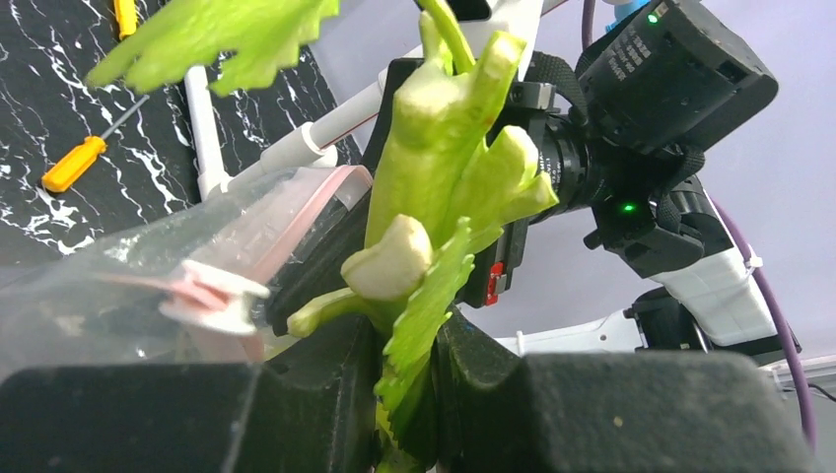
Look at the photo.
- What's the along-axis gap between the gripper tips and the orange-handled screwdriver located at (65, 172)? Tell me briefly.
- 19.0 centimeters from the fingertips.
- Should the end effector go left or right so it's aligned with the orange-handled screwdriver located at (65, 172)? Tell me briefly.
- Left, no doubt.
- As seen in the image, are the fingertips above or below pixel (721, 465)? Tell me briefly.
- In the image, the fingertips are above pixel (721, 465).
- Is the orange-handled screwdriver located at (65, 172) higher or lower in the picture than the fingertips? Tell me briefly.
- The orange-handled screwdriver located at (65, 172) is higher in the picture.
